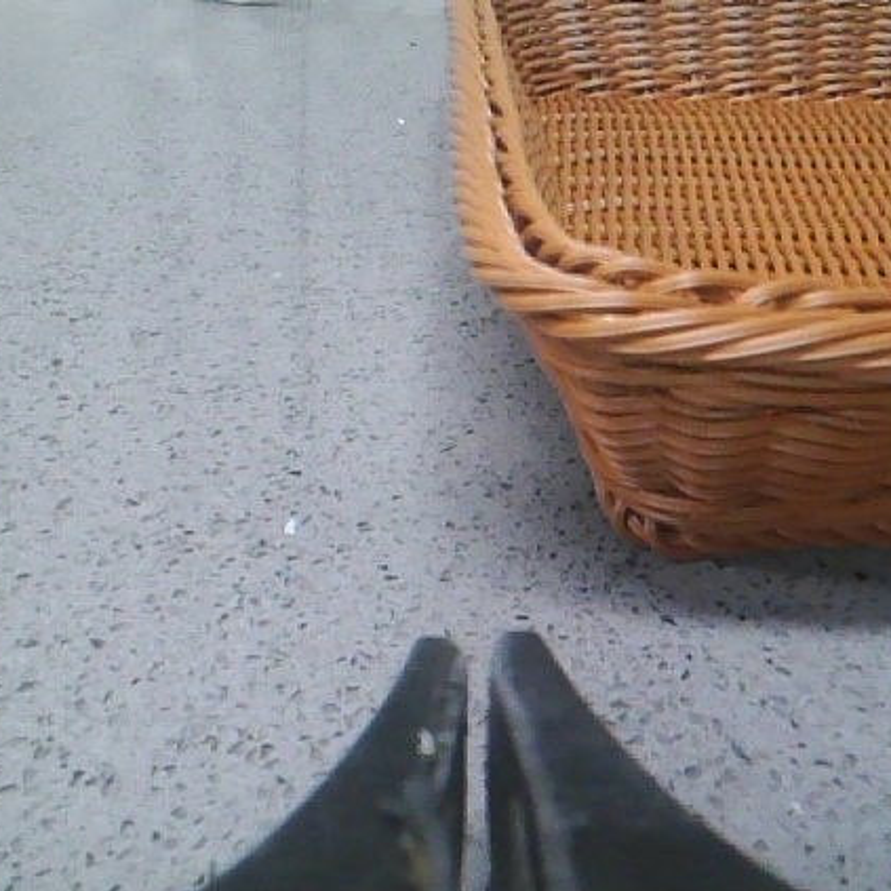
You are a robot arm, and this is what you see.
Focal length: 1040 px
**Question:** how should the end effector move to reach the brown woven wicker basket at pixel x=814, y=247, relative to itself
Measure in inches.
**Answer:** Right: 4 inches, up: 1 inch, forward: 9 inches.

